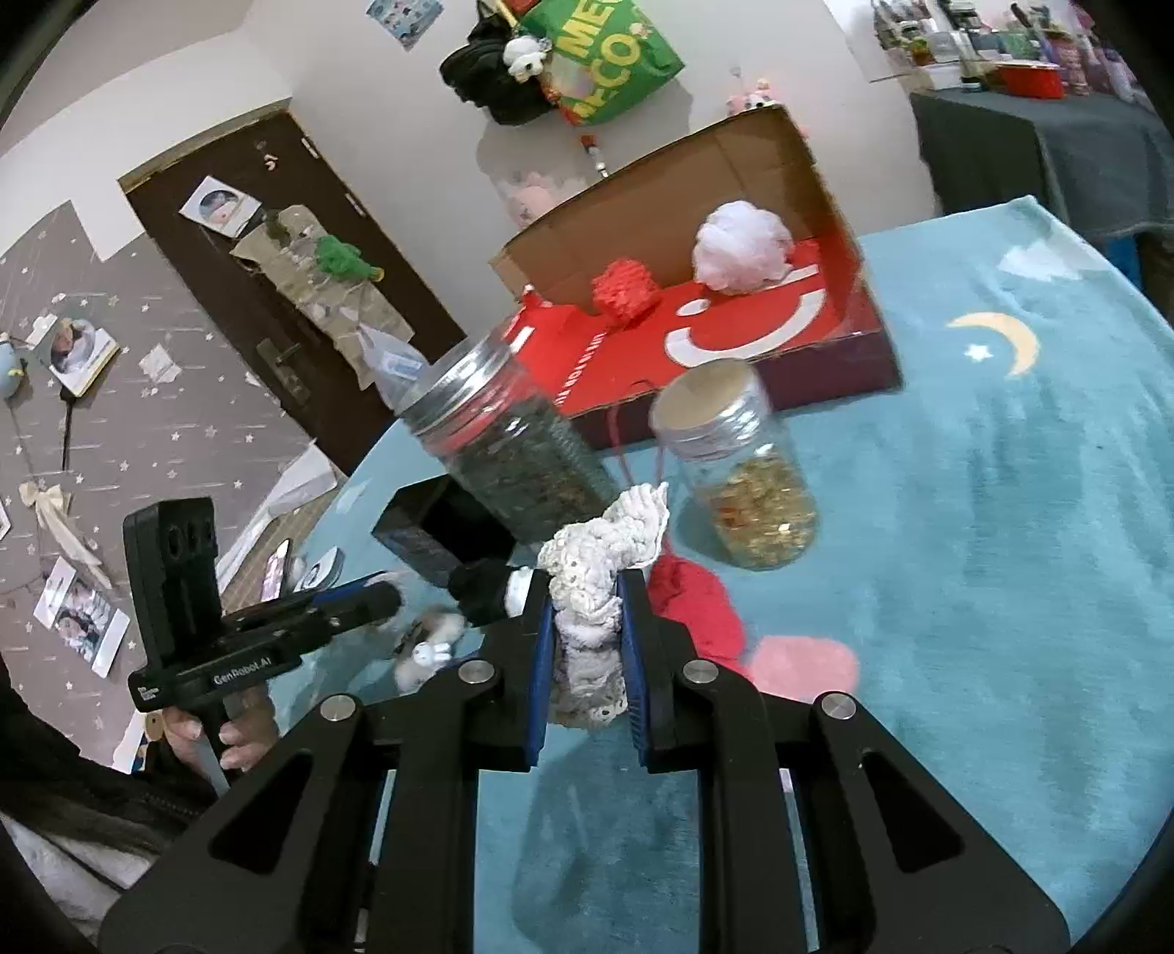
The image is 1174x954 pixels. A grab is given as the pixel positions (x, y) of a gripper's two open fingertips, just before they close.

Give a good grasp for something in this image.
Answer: [[661, 493], [807, 419]]

